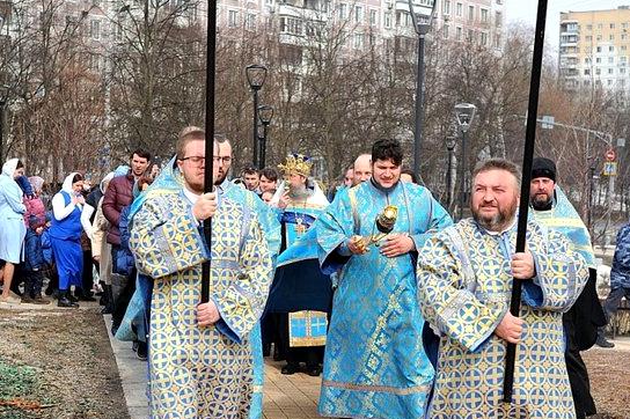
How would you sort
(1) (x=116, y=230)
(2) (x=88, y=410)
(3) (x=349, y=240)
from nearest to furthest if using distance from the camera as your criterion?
(3) (x=349, y=240)
(2) (x=88, y=410)
(1) (x=116, y=230)

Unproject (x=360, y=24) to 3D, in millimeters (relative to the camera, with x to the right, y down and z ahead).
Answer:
(2682, -10818, 77807)

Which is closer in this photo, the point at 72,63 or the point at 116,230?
the point at 116,230

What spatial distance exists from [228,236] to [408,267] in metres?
2.65

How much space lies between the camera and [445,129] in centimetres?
5425

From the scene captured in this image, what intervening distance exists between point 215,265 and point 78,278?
12300mm

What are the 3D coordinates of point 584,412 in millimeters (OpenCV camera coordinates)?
(1959, 1479, 9568)

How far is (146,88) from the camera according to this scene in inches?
1618

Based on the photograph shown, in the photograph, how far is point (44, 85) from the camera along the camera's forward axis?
4456 centimetres

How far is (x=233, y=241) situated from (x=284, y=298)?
4.39 m

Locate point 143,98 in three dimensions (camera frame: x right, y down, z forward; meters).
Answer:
(-5.37, -3.45, 41.34)

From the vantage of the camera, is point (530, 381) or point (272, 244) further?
point (272, 244)

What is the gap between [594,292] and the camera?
344 inches

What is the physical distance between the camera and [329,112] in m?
49.4

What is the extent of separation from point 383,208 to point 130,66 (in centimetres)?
3718

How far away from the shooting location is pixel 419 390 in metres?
8.58

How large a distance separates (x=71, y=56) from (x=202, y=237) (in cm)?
4196

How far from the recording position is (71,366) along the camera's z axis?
1260 centimetres

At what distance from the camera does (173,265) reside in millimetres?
6108

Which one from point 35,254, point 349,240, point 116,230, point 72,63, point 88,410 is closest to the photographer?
point 349,240

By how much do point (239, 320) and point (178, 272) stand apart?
0.36 m

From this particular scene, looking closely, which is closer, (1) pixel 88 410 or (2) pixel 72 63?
(1) pixel 88 410

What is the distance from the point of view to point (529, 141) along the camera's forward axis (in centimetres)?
543
